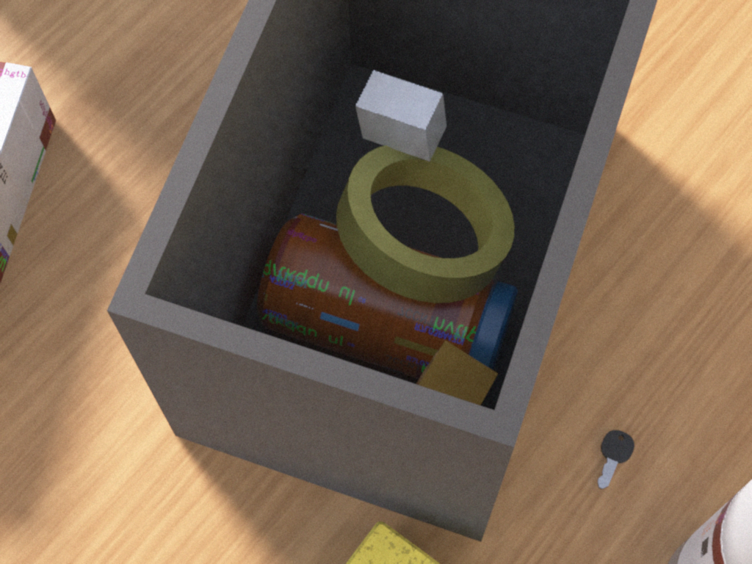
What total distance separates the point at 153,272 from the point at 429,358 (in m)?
0.210

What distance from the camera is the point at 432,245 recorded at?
0.872 meters

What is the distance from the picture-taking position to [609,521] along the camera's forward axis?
806 mm

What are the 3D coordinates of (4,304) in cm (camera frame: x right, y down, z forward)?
(-24.1, 1.5, 86.1)

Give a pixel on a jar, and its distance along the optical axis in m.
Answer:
(366, 311), 0.781 m

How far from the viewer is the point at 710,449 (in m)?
0.822

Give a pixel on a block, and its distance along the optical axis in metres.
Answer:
[402, 115], 0.762 metres

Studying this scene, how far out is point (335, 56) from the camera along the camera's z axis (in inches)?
34.24

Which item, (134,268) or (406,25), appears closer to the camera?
(134,268)

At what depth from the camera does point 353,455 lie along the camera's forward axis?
715mm

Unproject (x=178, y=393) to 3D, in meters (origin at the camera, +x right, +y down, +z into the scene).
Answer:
(-0.108, 0.061, 0.725)

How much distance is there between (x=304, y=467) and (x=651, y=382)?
22.8cm

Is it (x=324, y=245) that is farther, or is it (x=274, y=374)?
(x=324, y=245)

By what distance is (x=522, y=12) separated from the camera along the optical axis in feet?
2.619

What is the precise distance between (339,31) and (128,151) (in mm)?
168

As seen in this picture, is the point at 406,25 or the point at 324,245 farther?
the point at 406,25

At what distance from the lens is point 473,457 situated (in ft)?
2.090

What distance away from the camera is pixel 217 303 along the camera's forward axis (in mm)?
770

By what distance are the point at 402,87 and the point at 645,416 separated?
25.7 cm
